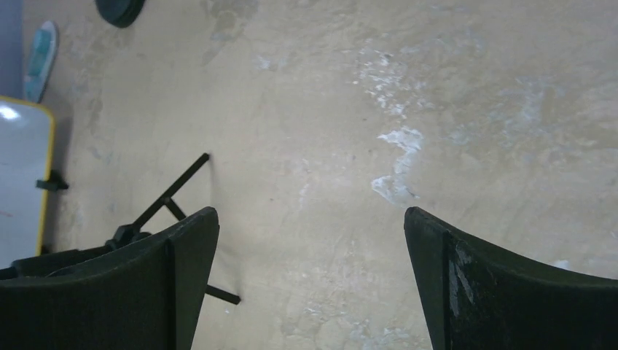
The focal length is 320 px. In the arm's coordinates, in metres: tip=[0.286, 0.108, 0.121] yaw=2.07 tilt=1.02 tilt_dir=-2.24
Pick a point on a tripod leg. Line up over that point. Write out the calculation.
Tripod leg: pixel (171, 192)
Spot straight below the gripper: (390, 200)
Offset right in the picture ≈ -0.211 m
Offset up in the picture ≈ 0.003 m
Picture right, in the arm's axes = (cos(yaw), sin(yaw)) = (cos(2.07), sin(2.07)) = (-0.479, 0.878)
Picture up, in the arm's axes = (-sin(yaw), cos(yaw)) = (-0.878, -0.479)
Move = offset right × picture right + offset up × picture up = -0.211 × (-0.479, 0.878) + 0.003 × (-0.878, -0.479) = (0.098, -0.187) m
New position = tip + move = (0.286, 0.108) + (0.098, -0.187) = (0.384, -0.079) m
Distance to move = √(0.098² + (-0.187)²) = 0.211 m
Lined up before moving (within 0.02 m)? 0.211 ≥ 0.02, so no
